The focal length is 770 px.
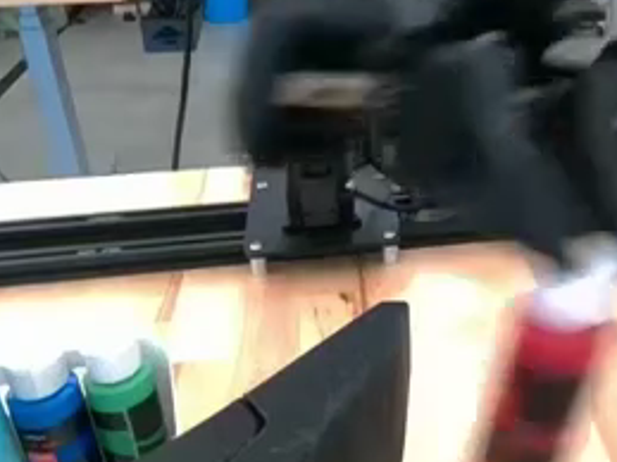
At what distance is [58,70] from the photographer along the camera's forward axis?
228.0cm

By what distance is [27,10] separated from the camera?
2.10 metres

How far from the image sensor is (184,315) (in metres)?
0.61

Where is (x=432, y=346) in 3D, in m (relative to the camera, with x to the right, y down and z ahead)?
(0.089, 0.082, 0.545)

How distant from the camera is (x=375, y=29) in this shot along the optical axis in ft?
0.80

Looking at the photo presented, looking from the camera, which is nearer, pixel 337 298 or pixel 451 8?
pixel 451 8

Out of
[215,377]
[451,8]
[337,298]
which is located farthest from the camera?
[337,298]

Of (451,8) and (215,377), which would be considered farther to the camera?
(215,377)

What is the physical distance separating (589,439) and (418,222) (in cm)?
25.9

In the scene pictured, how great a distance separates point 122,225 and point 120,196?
7.7 cm

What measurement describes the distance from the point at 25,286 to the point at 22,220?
0.08 meters

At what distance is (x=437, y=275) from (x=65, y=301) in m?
0.28

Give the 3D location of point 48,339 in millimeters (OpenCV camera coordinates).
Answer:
(-178, 77, 603)

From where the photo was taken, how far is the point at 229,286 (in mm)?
639

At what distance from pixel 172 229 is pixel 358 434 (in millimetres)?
633

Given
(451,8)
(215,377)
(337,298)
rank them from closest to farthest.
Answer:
1. (451,8)
2. (215,377)
3. (337,298)

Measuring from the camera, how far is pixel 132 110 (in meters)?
3.25

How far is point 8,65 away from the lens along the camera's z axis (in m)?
3.82

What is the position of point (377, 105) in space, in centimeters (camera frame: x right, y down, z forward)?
(2.3, -4.1, 25.1)

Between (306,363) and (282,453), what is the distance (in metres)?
0.02

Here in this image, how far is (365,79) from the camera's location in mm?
247

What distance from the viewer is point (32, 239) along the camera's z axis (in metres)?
0.71
